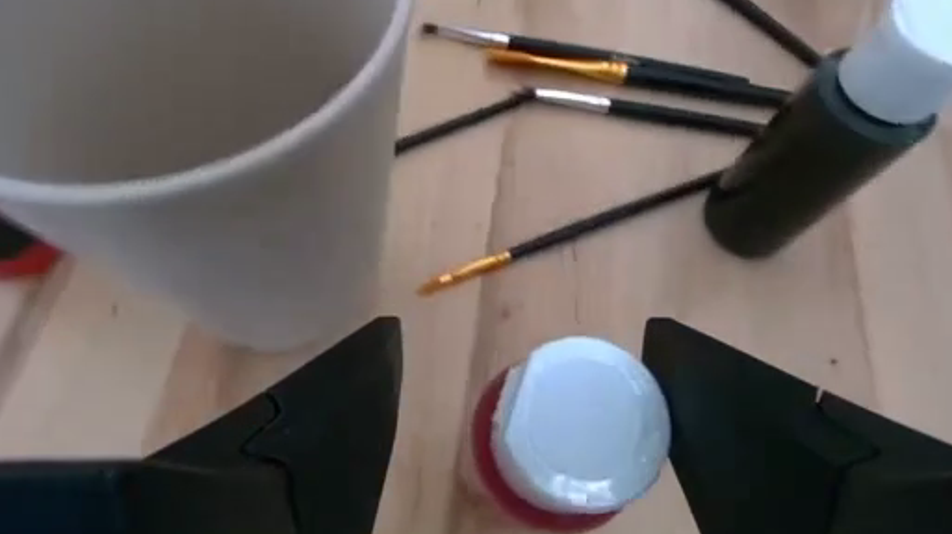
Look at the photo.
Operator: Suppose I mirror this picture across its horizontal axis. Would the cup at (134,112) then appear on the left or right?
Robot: left
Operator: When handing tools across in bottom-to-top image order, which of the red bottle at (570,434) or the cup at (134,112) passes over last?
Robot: the cup
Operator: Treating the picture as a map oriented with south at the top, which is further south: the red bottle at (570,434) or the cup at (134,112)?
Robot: the cup
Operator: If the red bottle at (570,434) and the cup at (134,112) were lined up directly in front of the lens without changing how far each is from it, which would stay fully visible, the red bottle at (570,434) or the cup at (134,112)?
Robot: the red bottle
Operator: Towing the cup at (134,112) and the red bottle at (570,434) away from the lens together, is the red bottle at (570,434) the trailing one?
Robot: yes
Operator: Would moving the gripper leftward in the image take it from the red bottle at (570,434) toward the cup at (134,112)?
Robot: yes
